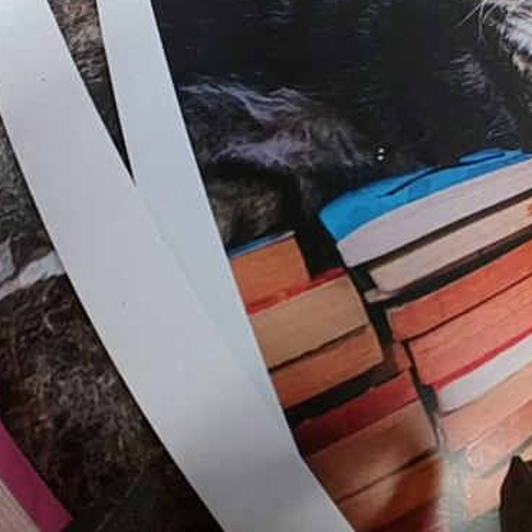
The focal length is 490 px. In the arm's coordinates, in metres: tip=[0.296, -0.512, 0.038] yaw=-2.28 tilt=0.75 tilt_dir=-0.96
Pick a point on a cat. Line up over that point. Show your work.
Cat: at (358, 74)
Where the gripper would land: (318, 482)
Offset right in the picture ≈ 0.012 m
Offset up in the picture ≈ 0.110 m
Picture right, in the arm's axes = (cos(yaw), sin(yaw)) = (cos(-2.28), sin(-2.28)) = (-0.651, -0.759)
Picture up, in the arm's axes = (-sin(yaw), cos(yaw)) = (0.759, -0.651)
Move = offset right × picture right + offset up × picture up = 0.012 × (-0.651, -0.759) + 0.110 × (0.759, -0.651) = (0.076, -0.081) m
Goal = tip + move = (0.296, -0.512) + (0.076, -0.081) = (0.372, -0.593) m
Length of the move = √(0.076² + (-0.081)²) = 0.111 m
Lined up before the move (within 0.02 m)? 0.111 ≥ 0.02, so no
